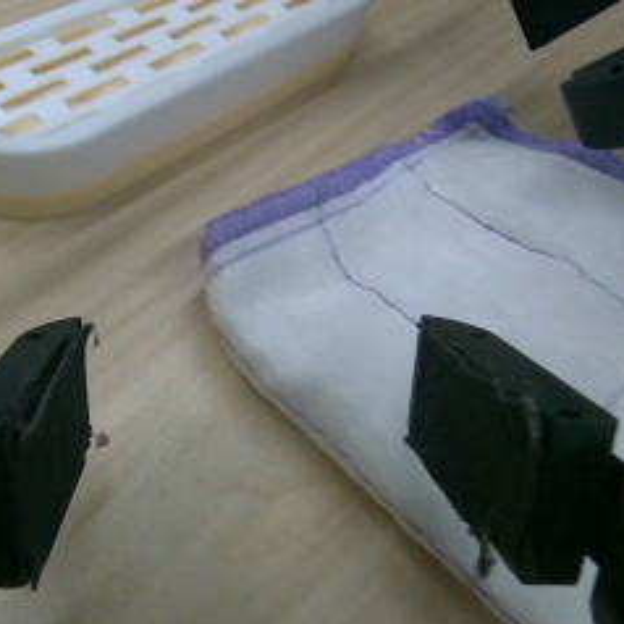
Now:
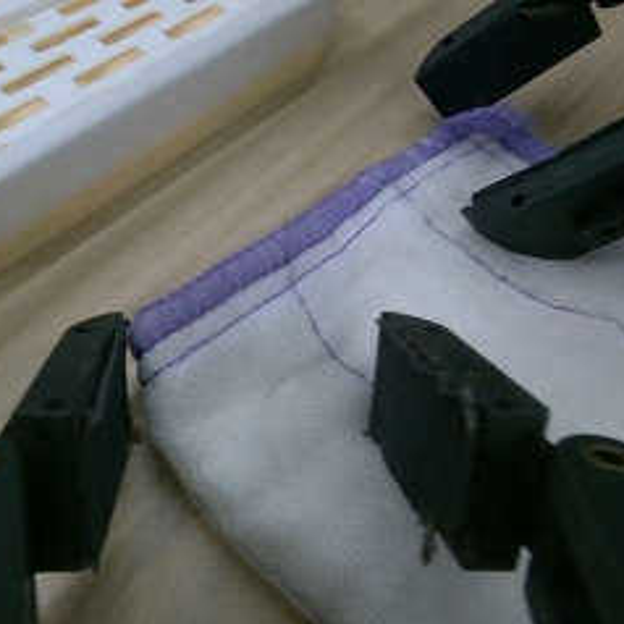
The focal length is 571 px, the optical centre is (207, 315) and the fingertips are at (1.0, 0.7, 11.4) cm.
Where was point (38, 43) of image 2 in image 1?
[118, 34]
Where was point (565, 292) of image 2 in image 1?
[539, 237]
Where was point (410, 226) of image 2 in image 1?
[414, 190]
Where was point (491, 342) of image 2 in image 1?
[475, 275]
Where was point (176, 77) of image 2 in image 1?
[230, 68]
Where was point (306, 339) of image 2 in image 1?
[329, 261]
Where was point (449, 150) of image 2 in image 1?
[448, 137]
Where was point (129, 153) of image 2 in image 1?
[192, 124]
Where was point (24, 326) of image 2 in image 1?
[106, 249]
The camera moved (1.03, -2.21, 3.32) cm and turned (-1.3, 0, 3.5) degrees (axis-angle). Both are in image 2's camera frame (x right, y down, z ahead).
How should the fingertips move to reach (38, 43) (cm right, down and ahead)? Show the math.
Same point in image 1: (118, 34)
Lens distortion: small
Corrected for the turn = (118, 34) rotated by (1.3, 0, -3.5) degrees = (99, 24)
Shift in x = 99 - 38 = 61 px
Pixels from centre = 99 - 207 = -108 px
Depth = (focal length · move right - pixels from centre · move ahead) / shift = (571 · 1.03 - (-108) · 3.32) / 61 = (588.13 - (-358.56)) / 61 = 946.69 / 61 = 15.5 cm
Right of the camera = (x - centre x) · depth / focal length = (38 - 207) · 15.5 / 571 = -4.6 cm
Down from the camera = (y - centre y) · depth / focal length = (43 - 315) · 15.5 / 571 = -7.4 cm
From the fingertips = (right, down, depth) - fingertips = (-4.6, -7.4, 15.5) - (1.0, 0.7, 11.4) = (-5.6, -8.1, 4.1) cm
Between the fingers? no
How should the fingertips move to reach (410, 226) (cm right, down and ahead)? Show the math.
Same point in image 1: (414, 190)
Lens distortion: small
Corrected for the turn = (414, 190) rotated by (1.3, 0, -3.5) degrees = (407, 164)
Shift in y = 164 - 226 = -62 px
Pixels from centre = 164 - 315 = -151 px
Depth = (focal length · move down - pixels from centre · move ahead) / shift = (571 · (-2.21) - (-151) · 3.32) / (-62) = (-1261.91 - (-501.32)) / (-62) = -760.59 / (-62) = 12.3 cm
Right of the camera = (x - centre x) · depth / focal length = (410 - 207) · 12.3 / 571 = 4.4 cm
Down from the camera = (y - centre y) · depth / focal length = (226 - 315) · 12.3 / 571 = -1.9 cm
From the fingertips = (right, down, depth) - fingertips = (4.4, -1.9, 12.3) - (1.0, 0.7, 11.4) = (3.4, -2.6, 0.9) cm
Between the fingers? no
